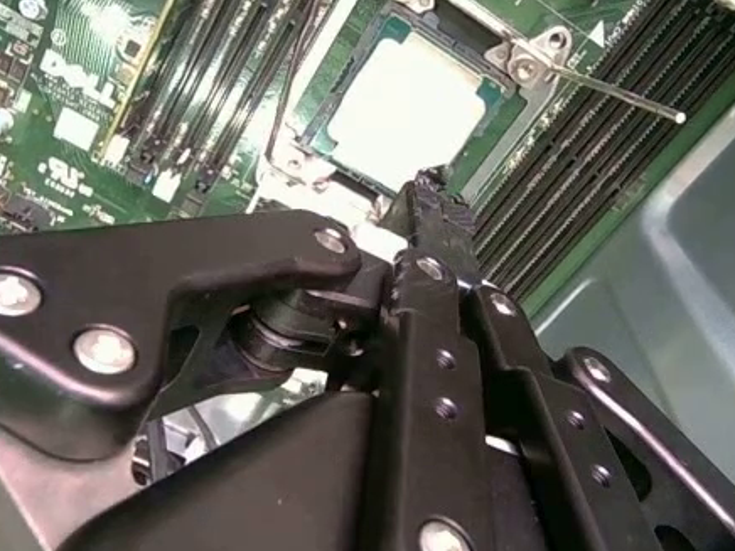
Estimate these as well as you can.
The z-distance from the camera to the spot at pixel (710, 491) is 100 millimeters.
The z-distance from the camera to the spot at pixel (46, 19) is 216 millimeters.
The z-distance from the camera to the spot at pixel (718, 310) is 189 millimeters.
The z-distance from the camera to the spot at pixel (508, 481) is 88 millimeters.
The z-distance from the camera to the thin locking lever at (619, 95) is 214 millimeters.
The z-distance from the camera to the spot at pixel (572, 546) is 76 millimeters.
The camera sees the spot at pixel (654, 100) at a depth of 216 millimeters.
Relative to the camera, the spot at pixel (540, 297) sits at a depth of 263 millimeters.
